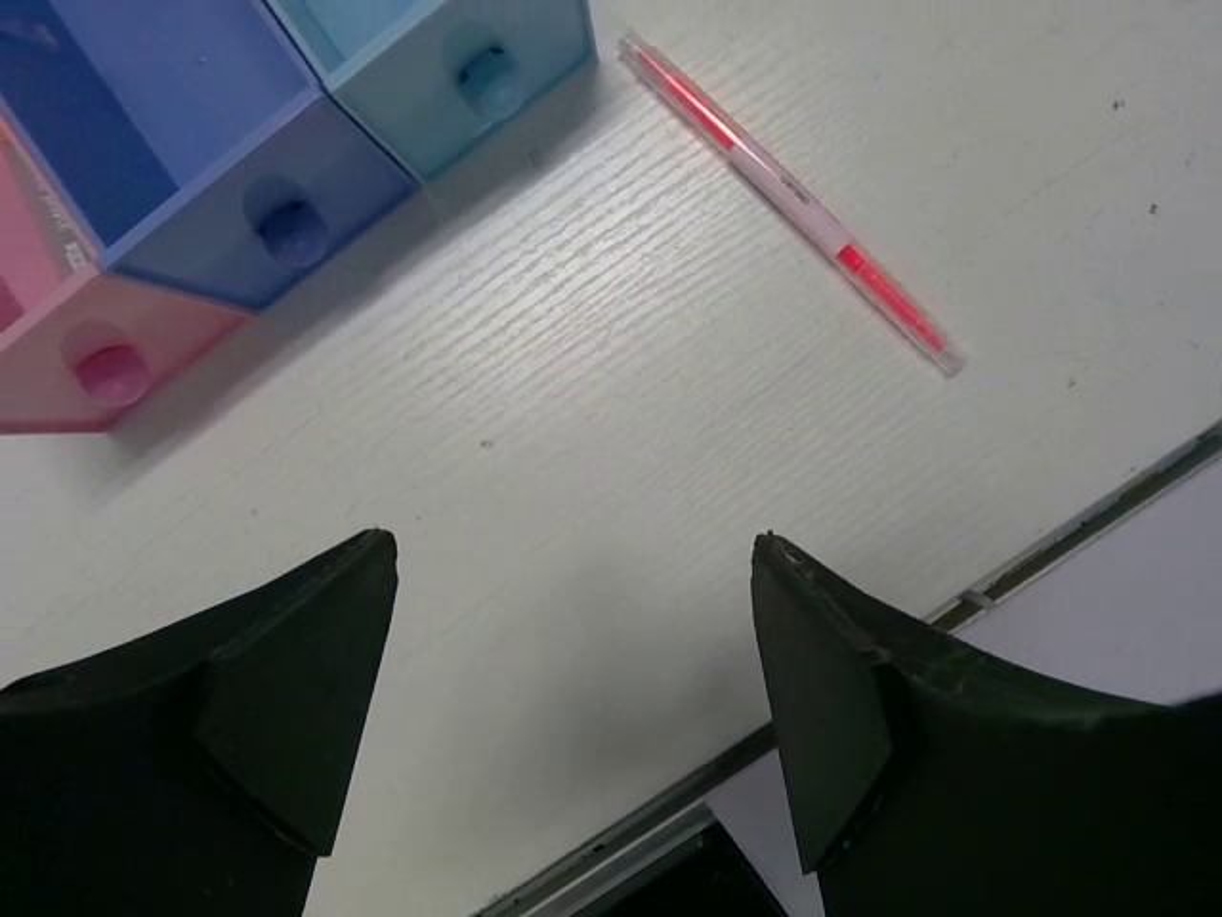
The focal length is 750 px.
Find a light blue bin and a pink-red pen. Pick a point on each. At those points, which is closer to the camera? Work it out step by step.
Light blue bin: pixel (434, 75), depth: about 20.6 cm
Pink-red pen: pixel (663, 77), depth: about 24.6 cm
Compare the depths: 20.6 < 24.6
Closer to the camera: light blue bin
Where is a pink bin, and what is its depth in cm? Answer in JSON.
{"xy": [90, 339], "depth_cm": 21.7}
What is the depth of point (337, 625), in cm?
11.8
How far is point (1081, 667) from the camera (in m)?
0.238
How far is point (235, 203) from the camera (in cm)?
20.2
